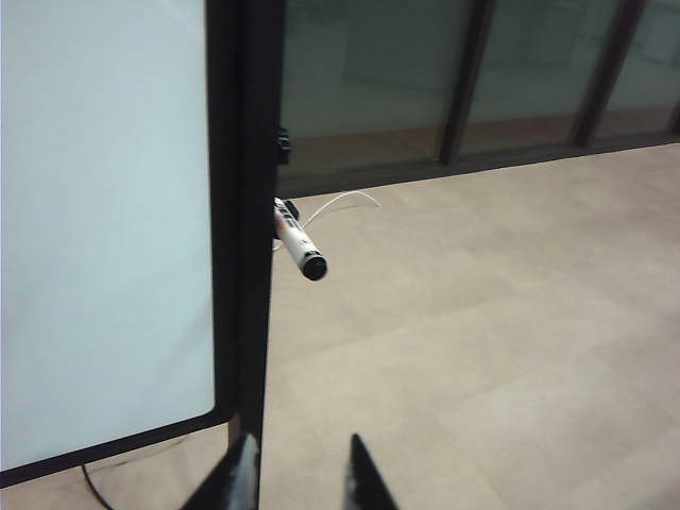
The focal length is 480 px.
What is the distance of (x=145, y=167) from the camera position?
0.26 metres

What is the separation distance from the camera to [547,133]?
2.72m

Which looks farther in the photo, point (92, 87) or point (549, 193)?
point (549, 193)

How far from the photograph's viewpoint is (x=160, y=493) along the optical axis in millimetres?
1012

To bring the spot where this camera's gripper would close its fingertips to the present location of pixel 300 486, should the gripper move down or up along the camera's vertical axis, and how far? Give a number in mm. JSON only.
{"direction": "down", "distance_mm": 471}

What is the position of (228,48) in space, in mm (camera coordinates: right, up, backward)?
(-59, 103, -244)

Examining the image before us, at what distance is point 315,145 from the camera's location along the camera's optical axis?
6.677 feet

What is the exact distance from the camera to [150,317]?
31.4cm

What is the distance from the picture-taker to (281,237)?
30.0 cm

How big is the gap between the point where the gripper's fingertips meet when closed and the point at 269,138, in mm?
203

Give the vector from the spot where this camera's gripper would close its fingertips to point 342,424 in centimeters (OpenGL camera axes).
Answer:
(0.0, -39.1, -111.5)

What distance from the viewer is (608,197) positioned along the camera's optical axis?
2657 millimetres

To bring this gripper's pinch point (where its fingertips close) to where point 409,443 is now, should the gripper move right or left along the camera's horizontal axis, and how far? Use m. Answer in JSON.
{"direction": "right", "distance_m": 0.164}

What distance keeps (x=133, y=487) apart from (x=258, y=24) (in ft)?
3.50

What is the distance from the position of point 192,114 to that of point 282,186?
1819 millimetres

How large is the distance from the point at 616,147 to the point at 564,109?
80.5cm

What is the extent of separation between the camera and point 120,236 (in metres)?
0.28

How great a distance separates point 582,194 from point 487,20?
1.12m

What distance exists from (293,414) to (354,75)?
134.4 centimetres

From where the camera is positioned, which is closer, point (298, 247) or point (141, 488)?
point (298, 247)

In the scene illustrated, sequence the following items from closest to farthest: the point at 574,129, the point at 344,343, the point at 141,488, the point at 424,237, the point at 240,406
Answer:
the point at 240,406
the point at 141,488
the point at 344,343
the point at 424,237
the point at 574,129

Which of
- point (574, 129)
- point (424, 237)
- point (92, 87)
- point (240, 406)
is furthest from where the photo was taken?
point (574, 129)

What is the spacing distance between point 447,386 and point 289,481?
52.3cm

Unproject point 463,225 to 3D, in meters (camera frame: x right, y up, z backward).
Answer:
(0.528, 0.124, -2.169)

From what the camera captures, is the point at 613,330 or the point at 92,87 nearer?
the point at 92,87

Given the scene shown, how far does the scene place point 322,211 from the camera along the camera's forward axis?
2.10 meters

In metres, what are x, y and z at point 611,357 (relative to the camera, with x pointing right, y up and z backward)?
(0.843, -0.331, -1.543)
